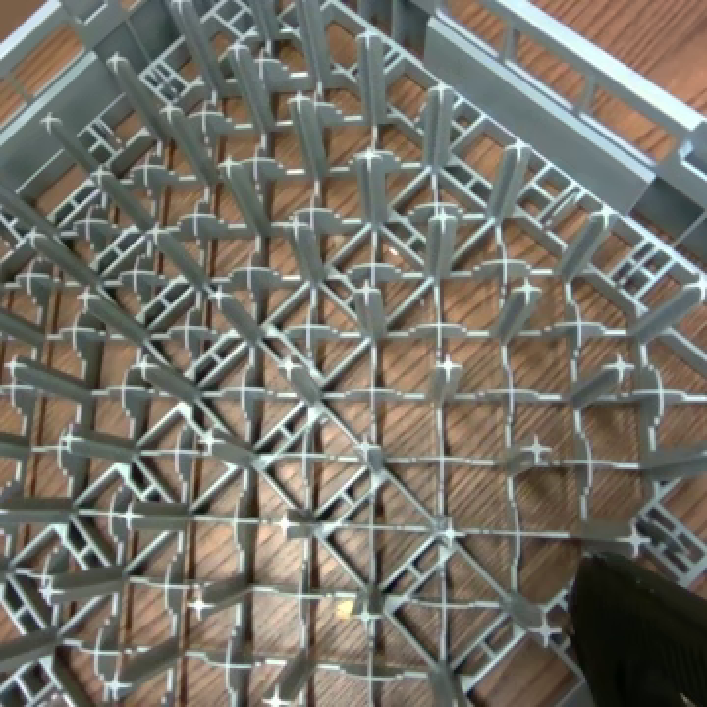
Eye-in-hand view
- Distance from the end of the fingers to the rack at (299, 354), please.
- ~29.6 centimeters
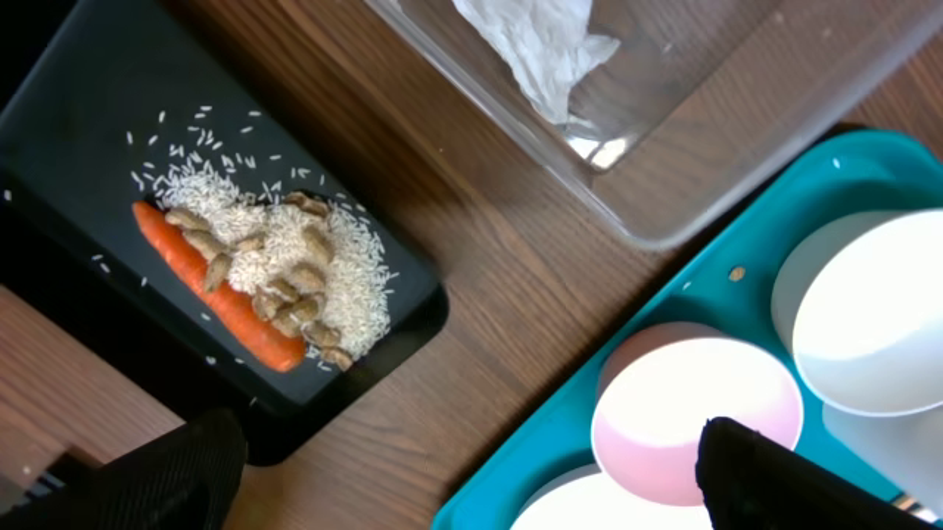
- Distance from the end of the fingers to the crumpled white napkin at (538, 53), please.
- ~18.4 centimeters
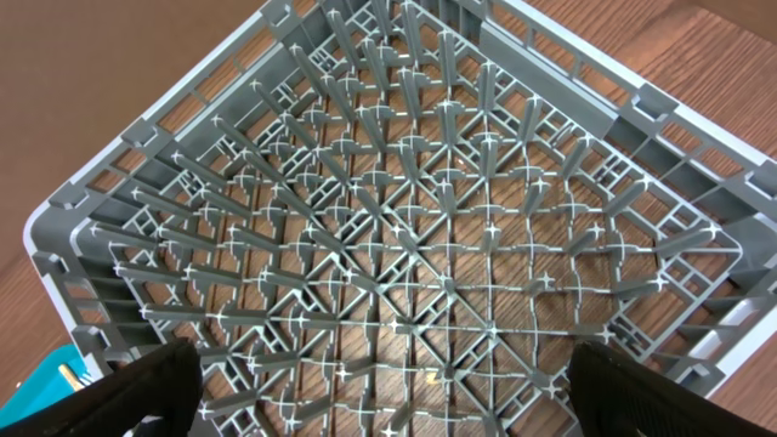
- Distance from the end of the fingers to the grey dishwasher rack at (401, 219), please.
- ~30.8 centimeters
